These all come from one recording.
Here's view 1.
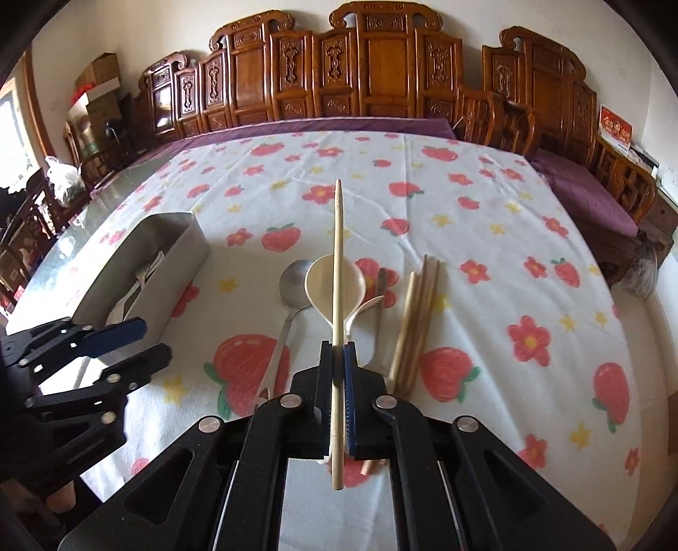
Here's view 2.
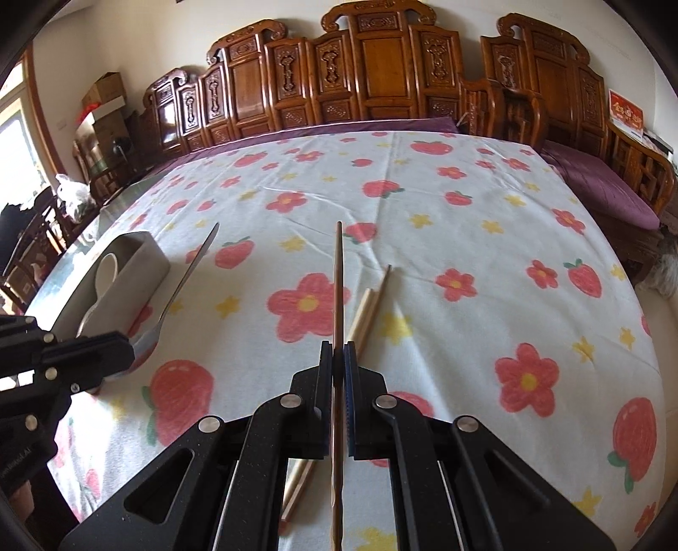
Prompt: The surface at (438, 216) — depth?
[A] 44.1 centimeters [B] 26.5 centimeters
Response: B

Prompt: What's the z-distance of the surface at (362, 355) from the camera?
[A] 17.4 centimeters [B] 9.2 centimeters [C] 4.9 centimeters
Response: A

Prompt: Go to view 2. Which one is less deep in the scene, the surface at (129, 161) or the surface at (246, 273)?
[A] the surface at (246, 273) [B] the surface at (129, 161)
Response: A

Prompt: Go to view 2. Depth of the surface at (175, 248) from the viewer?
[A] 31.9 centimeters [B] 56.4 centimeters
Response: A

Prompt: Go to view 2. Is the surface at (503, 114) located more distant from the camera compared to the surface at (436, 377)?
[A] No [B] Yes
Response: B

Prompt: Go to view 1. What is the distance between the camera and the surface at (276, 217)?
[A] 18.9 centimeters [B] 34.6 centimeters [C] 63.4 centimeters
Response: B

